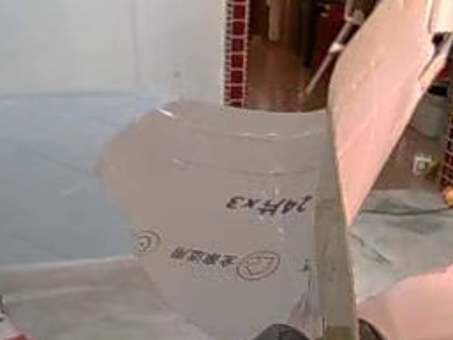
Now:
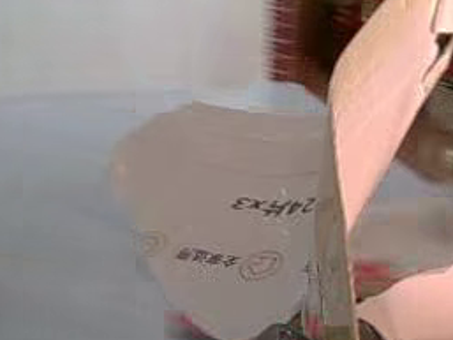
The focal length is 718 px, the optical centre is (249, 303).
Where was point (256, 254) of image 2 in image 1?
moved
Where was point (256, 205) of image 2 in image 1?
moved
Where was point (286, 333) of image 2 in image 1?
on the gripper
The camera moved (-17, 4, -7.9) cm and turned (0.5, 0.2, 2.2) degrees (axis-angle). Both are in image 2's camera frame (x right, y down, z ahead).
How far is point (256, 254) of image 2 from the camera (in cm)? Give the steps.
Same point in image 1: it moved, so can't triangulate
Depth by eye ≈ 13.9 cm
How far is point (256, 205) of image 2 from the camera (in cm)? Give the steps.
Same point in image 1: it moved, so can't triangulate
Depth by eye ≈ 14.4 cm
